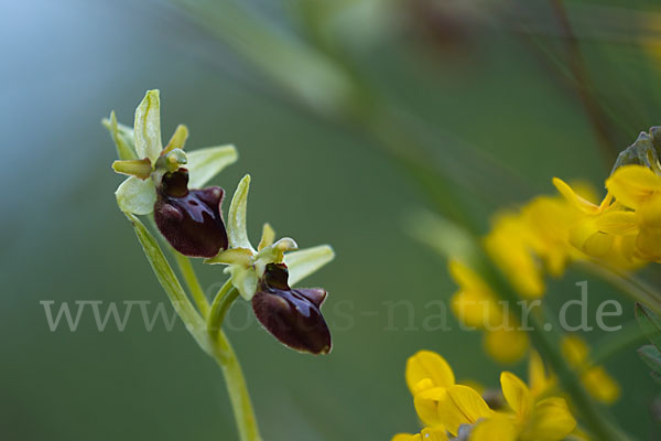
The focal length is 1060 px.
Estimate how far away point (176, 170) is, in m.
0.15
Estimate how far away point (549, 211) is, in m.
0.15
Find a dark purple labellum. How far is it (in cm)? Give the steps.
Location: (291, 312)
Edge pixels: (262, 278), (326, 353)
Size in pixels = √((326 - 262)² + (353 - 278)²) = 99 px
Actual size ≈ 1.3 cm
Depth = focal length · actual size / size in pixels = 1060 · 1.3 / 99 = 13.9 cm
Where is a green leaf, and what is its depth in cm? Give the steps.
Location: (170, 283)
Edge pixels: (129, 213), (209, 351)
Size in pixels = √((209 - 129)² + (351 - 213)²) = 160 px
Actual size ≈ 2.1 cm
Depth = focal length · actual size / size in pixels = 1060 · 2.1 / 160 = 13.9 cm
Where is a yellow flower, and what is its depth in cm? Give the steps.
Location: (602, 228)
Edge pixels: (554, 178), (636, 265)
Size in pixels = √((636 - 554)² + (265 - 178)²) = 120 px
Actual size ≈ 1.5 cm
Depth = focal length · actual size / size in pixels = 1060 · 1.5 / 120 = 13.2 cm
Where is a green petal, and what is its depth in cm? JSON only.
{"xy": [239, 216], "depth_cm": 14.6}
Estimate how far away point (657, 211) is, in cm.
12.8
